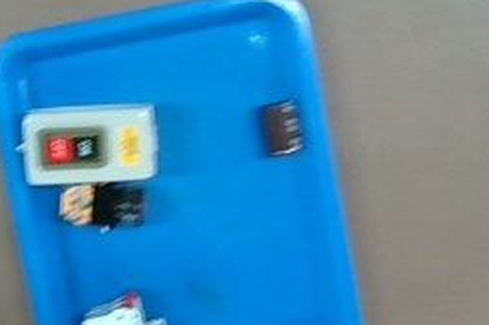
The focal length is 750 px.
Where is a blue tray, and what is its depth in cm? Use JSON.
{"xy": [238, 256], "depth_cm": 64.3}
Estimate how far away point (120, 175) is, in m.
0.586
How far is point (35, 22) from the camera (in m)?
0.626
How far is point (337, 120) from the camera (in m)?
0.634
